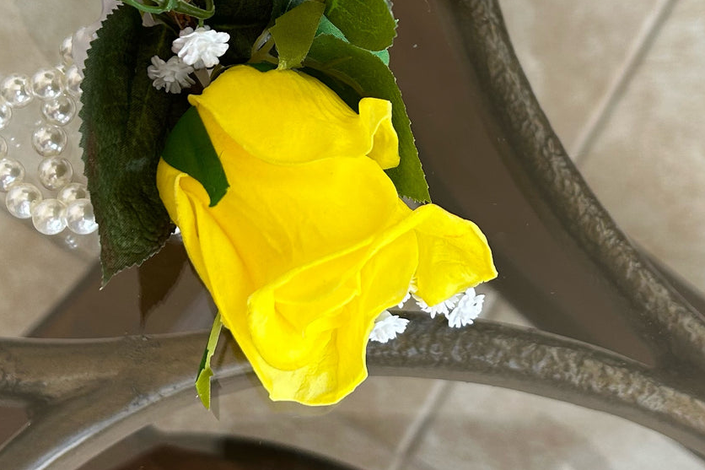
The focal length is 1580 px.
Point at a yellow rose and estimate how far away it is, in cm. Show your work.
Position in the image: (311, 229)
Edge pixels: (234, 67), (365, 377)
Apparent size = sqrt((365 - 234)**2 + (377 - 67)**2) = 337 px
Physical size ~ 5.7 cm
Distance = focal length * physical size / apparent size = 1580 * 5.7 / 337 = 26.7 cm
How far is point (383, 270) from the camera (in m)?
0.261
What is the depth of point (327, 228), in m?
0.266
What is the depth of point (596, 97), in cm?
38.2
